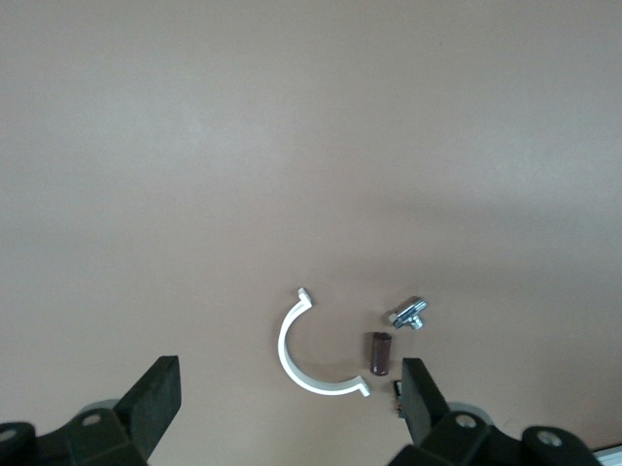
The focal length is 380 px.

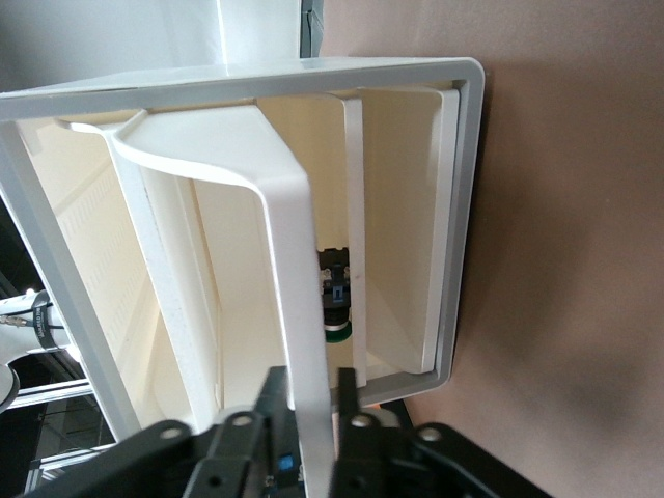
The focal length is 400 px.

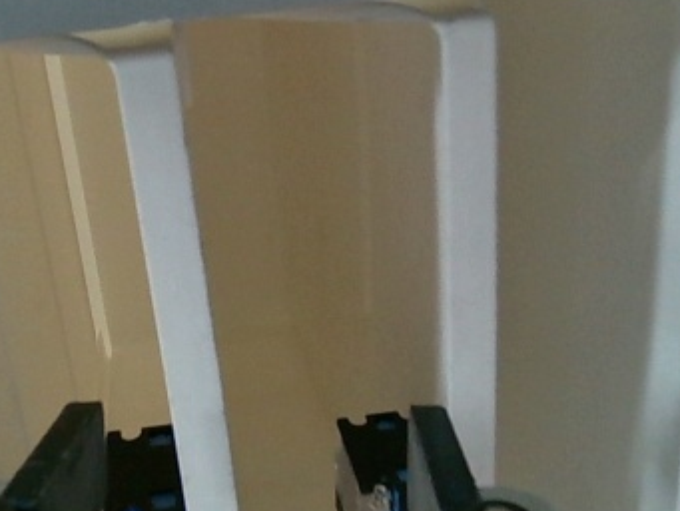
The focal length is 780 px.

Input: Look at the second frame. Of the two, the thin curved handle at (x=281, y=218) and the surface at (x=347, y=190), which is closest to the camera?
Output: The thin curved handle at (x=281, y=218).
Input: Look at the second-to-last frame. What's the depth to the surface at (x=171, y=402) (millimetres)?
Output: 370 millimeters.
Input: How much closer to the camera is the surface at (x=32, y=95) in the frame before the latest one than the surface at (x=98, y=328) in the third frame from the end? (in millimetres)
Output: 398 millimeters.
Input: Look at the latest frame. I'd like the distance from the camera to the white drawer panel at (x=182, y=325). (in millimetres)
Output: 161 millimeters.
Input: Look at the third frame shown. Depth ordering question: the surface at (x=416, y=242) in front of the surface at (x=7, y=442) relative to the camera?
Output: Yes.
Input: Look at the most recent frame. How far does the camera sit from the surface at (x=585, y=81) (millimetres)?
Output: 241 millimeters.
